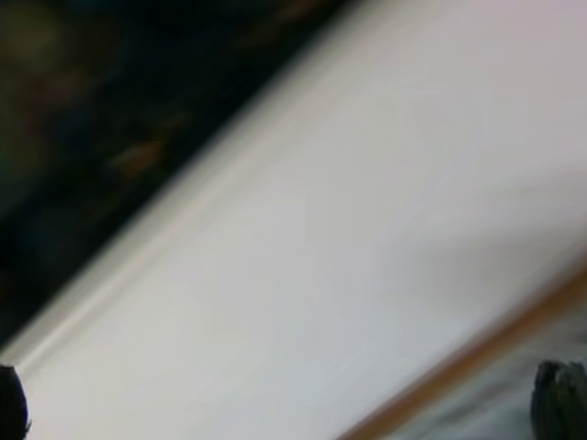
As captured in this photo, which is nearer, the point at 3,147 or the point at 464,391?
the point at 464,391

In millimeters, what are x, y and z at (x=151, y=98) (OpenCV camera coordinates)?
(-322, -273, 1144)

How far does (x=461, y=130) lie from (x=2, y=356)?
1.839ft

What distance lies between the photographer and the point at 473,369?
498mm

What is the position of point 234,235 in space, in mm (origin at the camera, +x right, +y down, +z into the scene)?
(-60, 15, 521)

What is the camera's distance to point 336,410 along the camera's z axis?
0.639m

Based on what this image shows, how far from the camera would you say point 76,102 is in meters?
1.197

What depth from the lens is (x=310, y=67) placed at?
0.484 meters

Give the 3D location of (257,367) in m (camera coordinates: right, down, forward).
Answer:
(-0.043, 0.170, 0.589)

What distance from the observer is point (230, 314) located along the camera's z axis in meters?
0.554

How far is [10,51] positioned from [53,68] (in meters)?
0.103

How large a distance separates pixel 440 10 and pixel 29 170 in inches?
44.22

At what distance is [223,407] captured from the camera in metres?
0.605

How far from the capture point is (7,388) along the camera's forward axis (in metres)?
0.088

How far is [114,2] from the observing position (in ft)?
3.583

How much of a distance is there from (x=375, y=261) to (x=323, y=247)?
2.42 inches

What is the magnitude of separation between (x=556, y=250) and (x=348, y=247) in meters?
0.246

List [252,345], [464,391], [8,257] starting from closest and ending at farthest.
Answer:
[464,391]
[252,345]
[8,257]

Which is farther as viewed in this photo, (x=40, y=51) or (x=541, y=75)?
(x=40, y=51)

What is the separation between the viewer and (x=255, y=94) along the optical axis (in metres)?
0.505

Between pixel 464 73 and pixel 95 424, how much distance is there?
55.2 centimetres

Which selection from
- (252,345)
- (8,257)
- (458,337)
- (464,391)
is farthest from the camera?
(8,257)

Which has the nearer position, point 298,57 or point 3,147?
point 298,57
